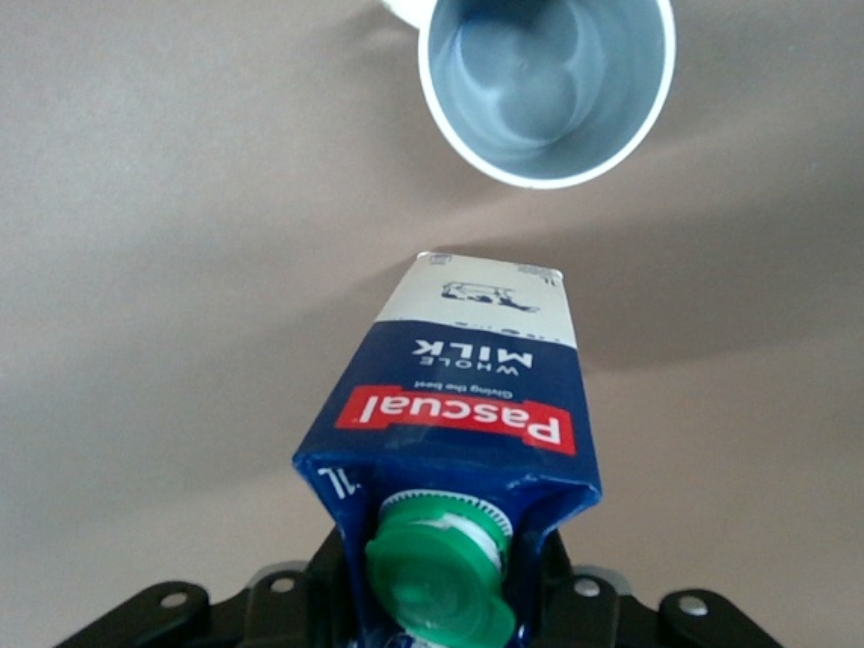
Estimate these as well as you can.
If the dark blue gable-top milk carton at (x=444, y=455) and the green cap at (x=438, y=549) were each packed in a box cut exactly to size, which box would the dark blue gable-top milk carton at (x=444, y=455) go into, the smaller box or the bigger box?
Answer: The bigger box.
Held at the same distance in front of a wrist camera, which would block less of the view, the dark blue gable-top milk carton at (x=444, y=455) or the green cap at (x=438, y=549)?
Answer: The green cap.
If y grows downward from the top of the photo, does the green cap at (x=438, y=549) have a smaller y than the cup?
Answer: No.
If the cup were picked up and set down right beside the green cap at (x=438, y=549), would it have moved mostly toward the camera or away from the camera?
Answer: Toward the camera.
